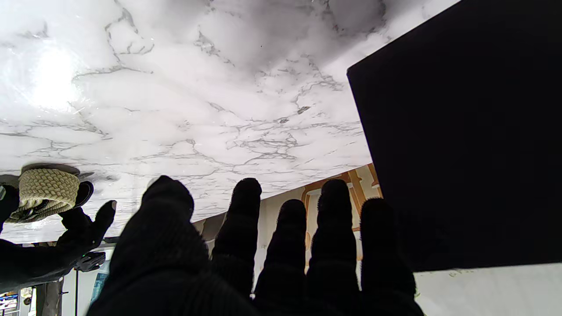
- What's the depth to the belt located at column 43, row 193?
- 250 millimetres
- Kindly provide the distance between the box located at column 466, row 132 and point column 409, row 207.
- 51 millimetres
- Depth of point column 192, row 192 from the viewer?
- 454 millimetres
- Of point column 430, row 284 and point column 497, row 185, which is a longer way from the camera?
- Point column 430, row 284
- Report the point-to-point distance between point column 497, row 185 and the belt located at column 43, row 193.
- 380 millimetres
- Farther one, point column 302, row 88 or the box located at column 466, row 132?
- Point column 302, row 88
- Looking from the camera, how much further away is point column 223, row 122 than point column 409, row 207?
- 84 millimetres
